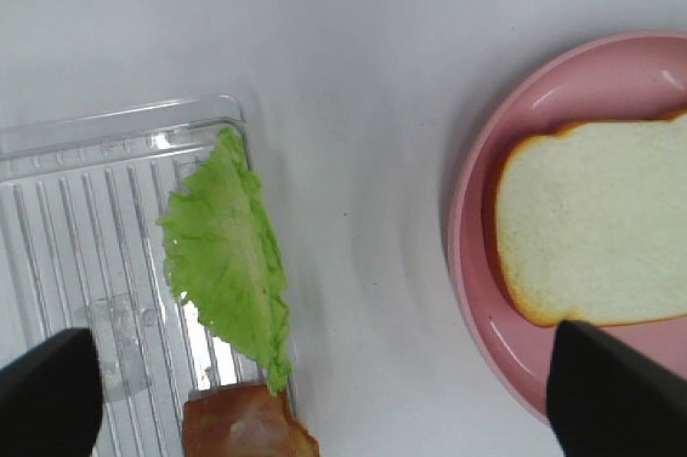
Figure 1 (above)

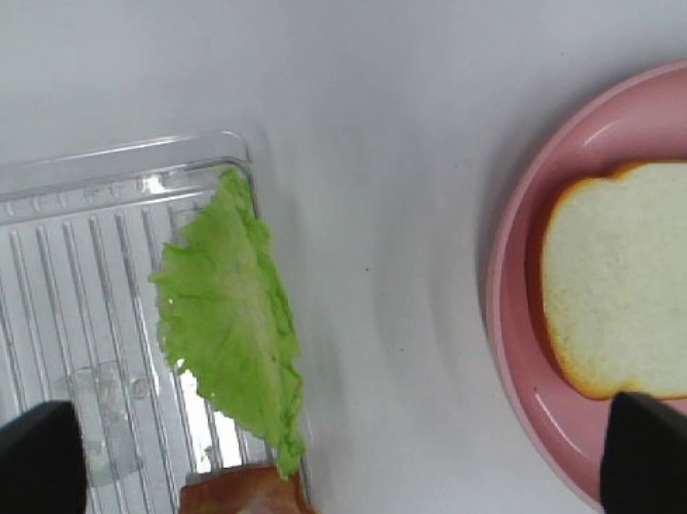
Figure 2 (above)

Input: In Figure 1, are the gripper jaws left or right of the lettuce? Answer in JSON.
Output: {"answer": "right"}
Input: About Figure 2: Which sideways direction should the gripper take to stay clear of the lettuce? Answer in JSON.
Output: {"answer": "right"}
